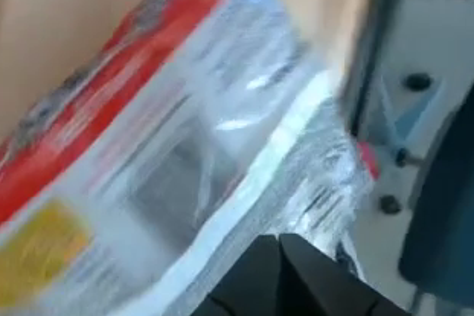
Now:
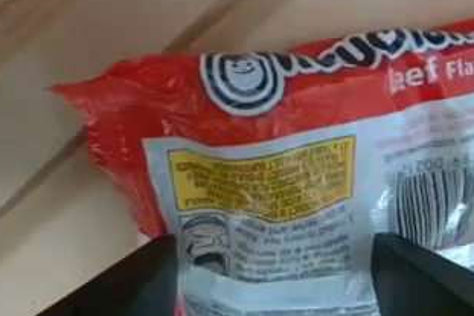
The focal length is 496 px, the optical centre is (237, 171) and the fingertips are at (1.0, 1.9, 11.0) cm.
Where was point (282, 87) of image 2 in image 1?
out of view
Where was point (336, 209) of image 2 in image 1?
[91, 250]
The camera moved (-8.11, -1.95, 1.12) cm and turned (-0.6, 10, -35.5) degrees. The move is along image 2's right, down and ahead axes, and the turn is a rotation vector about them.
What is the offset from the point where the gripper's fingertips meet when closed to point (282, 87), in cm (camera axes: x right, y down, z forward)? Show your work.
Same point in image 1: out of view, so can't triangulate
Estimated depth ≈ 9.4 cm
Right of the camera = (x − centre x) × depth / focal length = (282 − 237) × 9.4 / 496 = 0.9 cm
Down from the camera = (y − centre y) × depth / focal length = (87 − 171) × 9.4 / 496 = -1.6 cm
From the fingertips = (right, down, depth) − fingertips = (0.9, -1.6, 9.4) − (1.0, 1.9, 11.0) = (-0.1, -3.5, -1.6) cm
Between the fingers? no
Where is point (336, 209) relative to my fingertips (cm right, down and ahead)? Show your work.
Same point in image 1: (91, 250)
Lens distortion: small
Without the rotation = (91, 250) rotated by (0.6, -10, 35.5) degrees = (-23, 117)
Shift in x = -23 − 336 = -359 px
Pixels from centre = -23 − 237 = -260 px
Depth = (focal length × move right − pixels from centre × move ahead) / shift = (496 × (-8.11) − (-260) × 1.12) / (-359) = (-4022.56 − (-291.2)) / (-359) = -3731.36 / (-359) = 10.4 cm
Right of the camera = (x − centre x) × depth / focal length = (336 − 237) × 10.4 / 496 = 2.1 cm
Down from the camera = (y − centre y) × depth / focal length = (209 − 171) × 10.4 / 496 = 0.8 cm
From the fingertips = (right, down, depth) − fingertips = (2.1, 0.8, 10.4) − (1.0, 1.9, 11.0) = (1.1, -1.1, -0.6) cm
Between the fingers? maybe
